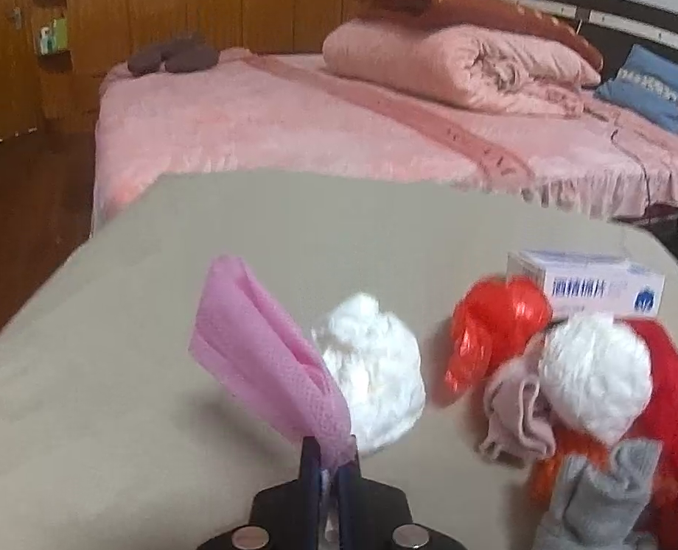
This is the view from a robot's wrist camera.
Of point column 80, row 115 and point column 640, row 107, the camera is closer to point column 640, row 107.
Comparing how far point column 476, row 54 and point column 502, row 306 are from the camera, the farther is point column 476, row 54.
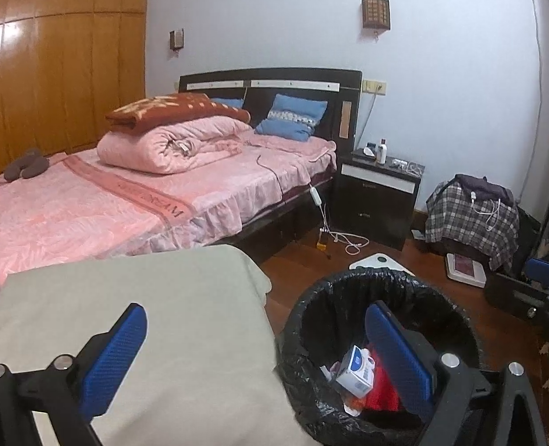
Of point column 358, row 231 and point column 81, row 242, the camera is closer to point column 81, row 242.
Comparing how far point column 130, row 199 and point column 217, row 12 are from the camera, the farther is point column 217, row 12.
